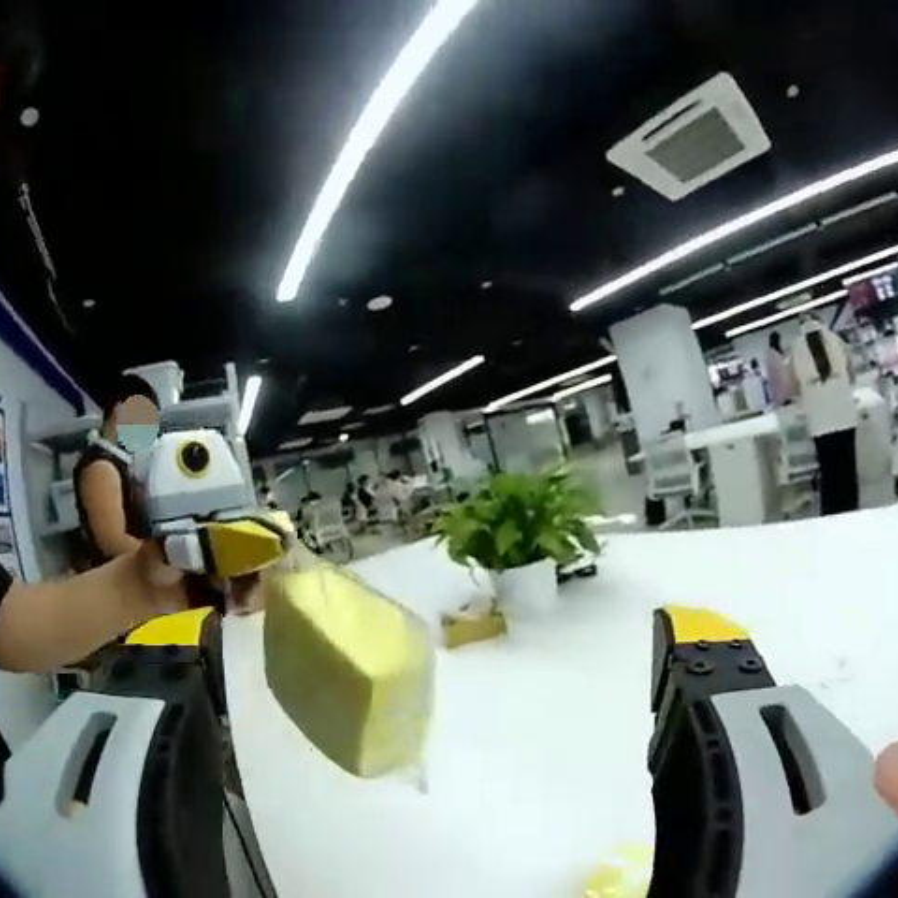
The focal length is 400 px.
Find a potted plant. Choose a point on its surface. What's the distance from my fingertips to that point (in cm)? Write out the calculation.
Where the fingertips would meet: pixel (468, 603), depth ≈ 12.8 cm
Potted plant: pixel (521, 528), depth ≈ 74.8 cm
Forward = object depth − fingertip depth = 74.8 − 12.8 = 62.0 cm
Right of the fingertips ≈ 15.6 cm
Down from the fingertips ≈ 11.3 cm
Straight-line distance = √(forward² + right² + down²) = √(62.0² + 15.6² + 11.3²) = 64.9 cm
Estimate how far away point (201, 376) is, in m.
3.767
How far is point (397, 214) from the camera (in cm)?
246.9
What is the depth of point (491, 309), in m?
4.220
